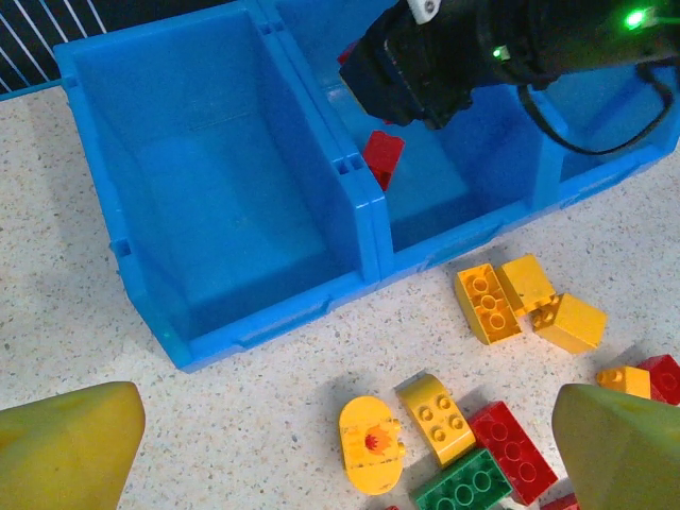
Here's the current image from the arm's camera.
To aim the arm at the rounded yellow lego seen at (372,444), jog it 0.7 inches right and 6.8 inches down.
Along where the gripper points, the separation between its tips and the rounded yellow lego seen at (372,444) is 5.0 inches.
